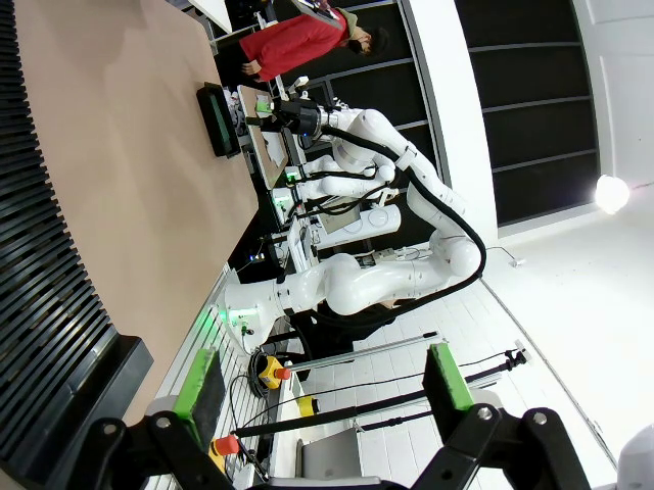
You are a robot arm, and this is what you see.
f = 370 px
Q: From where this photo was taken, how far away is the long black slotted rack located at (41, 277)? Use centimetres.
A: ~22.3 cm
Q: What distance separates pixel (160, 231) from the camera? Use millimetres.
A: ~486 mm
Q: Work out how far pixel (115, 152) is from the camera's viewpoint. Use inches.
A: ~15.7 in
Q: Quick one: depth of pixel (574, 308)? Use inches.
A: ~128.3 in
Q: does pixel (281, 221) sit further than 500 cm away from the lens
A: no
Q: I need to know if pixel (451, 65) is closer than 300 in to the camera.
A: yes
